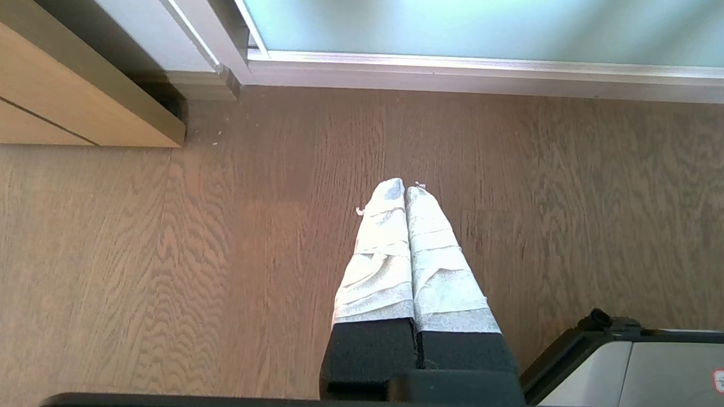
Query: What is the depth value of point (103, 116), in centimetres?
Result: 57.0 centimetres
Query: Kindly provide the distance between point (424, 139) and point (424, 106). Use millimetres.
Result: 68 millimetres
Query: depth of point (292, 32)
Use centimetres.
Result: 60.6 centimetres
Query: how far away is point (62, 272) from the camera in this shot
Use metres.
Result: 0.674 metres
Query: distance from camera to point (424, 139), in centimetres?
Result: 70.8 centimetres
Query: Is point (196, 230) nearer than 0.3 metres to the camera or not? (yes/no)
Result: no
